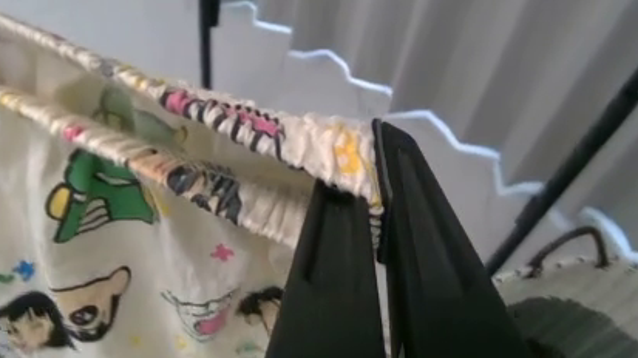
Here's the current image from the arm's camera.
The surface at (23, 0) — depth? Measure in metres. 1.67 meters.
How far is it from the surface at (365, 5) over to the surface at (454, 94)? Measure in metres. They're about 0.38 meters apart.
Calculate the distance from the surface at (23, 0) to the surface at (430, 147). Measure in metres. They're about 1.45 meters apart.
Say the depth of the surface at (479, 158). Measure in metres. It's about 1.53 meters away.
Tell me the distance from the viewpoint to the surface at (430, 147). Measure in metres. Close to 1.52 meters.
